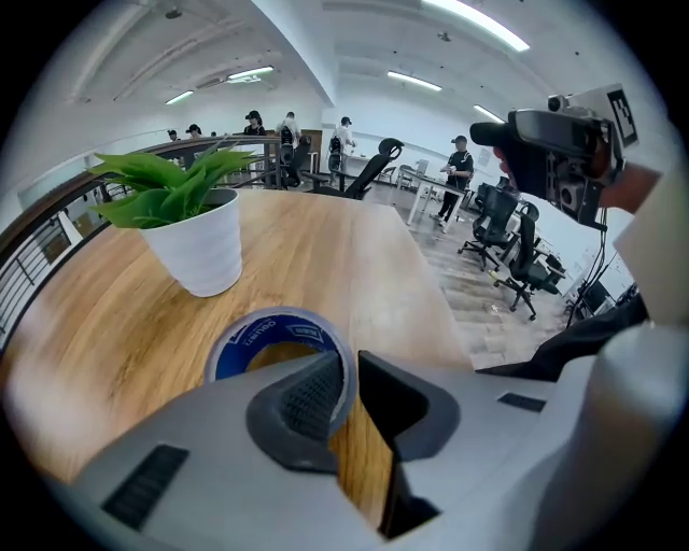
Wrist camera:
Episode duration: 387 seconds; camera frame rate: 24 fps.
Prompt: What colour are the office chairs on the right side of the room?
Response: Black.

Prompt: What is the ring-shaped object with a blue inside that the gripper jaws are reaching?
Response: It is a roll of tape.

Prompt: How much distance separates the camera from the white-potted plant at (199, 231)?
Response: 10 cm

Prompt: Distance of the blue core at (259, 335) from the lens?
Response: 12 cm

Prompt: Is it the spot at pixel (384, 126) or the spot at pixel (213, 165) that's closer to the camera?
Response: The spot at pixel (213, 165)

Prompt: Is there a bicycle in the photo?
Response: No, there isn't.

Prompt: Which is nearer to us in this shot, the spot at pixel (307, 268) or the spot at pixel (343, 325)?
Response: The spot at pixel (343, 325)

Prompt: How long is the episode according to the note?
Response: 387 seconds.

